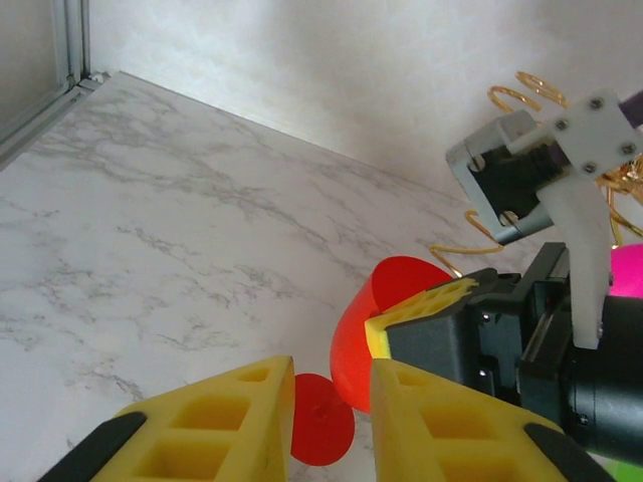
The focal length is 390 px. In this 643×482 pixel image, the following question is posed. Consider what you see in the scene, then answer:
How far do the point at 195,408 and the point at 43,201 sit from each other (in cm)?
45.7

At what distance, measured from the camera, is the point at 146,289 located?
405mm

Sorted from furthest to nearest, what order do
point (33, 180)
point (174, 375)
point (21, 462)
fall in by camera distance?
point (33, 180), point (174, 375), point (21, 462)

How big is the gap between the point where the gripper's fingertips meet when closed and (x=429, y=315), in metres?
0.075

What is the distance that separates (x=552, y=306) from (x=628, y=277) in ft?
1.027

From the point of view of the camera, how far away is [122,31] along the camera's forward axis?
0.620 meters

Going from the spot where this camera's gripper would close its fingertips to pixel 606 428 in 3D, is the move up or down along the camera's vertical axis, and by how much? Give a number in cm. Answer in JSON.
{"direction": "down", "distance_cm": 2.5}

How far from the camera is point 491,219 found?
0.137m

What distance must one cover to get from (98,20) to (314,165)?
0.407m

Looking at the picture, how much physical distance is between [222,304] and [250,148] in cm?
29.2

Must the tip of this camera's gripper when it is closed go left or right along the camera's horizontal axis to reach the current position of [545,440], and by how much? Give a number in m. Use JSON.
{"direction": "right", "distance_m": 0.031}

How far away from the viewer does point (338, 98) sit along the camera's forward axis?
678mm

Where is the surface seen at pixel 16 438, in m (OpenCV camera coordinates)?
(-0.226, 0.148, 0.291)

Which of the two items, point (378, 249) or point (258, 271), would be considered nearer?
point (258, 271)

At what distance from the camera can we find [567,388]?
0.375ft

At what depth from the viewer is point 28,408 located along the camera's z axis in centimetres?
30.5

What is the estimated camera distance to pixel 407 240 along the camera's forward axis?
618 mm

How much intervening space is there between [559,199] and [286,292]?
1.223ft

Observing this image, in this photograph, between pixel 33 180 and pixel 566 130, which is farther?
pixel 33 180

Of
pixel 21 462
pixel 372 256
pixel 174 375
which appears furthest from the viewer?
pixel 372 256

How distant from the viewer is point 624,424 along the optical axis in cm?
11.1

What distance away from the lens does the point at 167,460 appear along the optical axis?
2.38 inches

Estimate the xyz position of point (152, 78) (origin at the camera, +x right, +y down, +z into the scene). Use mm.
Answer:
(-282, -269, 654)

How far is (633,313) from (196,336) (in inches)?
14.06

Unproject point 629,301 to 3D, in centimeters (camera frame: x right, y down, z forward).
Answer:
(10.1, 2.0, 12.7)

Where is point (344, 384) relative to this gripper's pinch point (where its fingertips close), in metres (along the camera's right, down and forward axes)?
(0.014, 0.062, 0.152)
